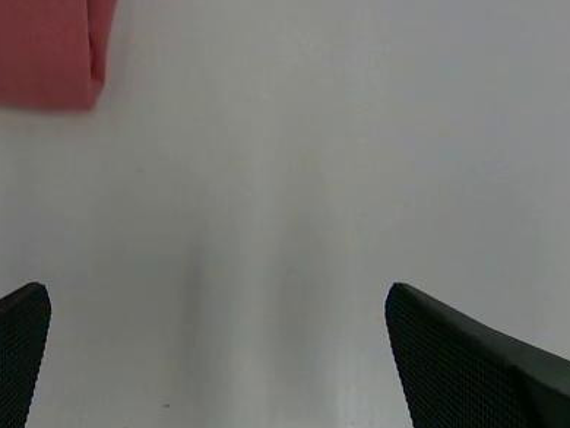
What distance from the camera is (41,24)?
24.0 cm

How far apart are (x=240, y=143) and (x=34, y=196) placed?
0.335 feet

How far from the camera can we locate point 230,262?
265mm

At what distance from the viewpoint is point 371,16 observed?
0.303 metres

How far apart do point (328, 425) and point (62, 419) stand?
0.117 metres

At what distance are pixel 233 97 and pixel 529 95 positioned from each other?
0.485ft

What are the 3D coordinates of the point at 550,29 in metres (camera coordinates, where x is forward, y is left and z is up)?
(0.310, -0.135, 0.094)

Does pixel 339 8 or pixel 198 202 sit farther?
pixel 339 8

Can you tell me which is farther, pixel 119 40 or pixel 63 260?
pixel 119 40

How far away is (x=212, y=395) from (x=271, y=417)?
0.027m

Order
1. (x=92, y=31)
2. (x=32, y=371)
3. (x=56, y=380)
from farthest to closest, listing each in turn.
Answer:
(x=92, y=31) → (x=56, y=380) → (x=32, y=371)

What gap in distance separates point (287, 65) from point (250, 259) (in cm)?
10.1

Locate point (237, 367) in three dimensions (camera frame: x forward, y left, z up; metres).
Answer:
(0.254, 0.022, -0.069)

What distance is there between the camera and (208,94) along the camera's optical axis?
285 mm

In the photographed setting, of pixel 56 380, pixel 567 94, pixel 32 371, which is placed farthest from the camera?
pixel 567 94

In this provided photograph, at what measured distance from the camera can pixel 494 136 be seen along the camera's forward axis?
29.2 centimetres

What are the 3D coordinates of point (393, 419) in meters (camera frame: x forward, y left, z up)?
(0.254, -0.047, -0.091)

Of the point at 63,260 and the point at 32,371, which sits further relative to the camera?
the point at 63,260

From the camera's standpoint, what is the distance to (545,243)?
281 millimetres

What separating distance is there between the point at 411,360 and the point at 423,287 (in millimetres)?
134

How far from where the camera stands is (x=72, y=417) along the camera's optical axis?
24.2 centimetres

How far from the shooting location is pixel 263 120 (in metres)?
0.284

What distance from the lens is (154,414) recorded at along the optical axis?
9.66 inches
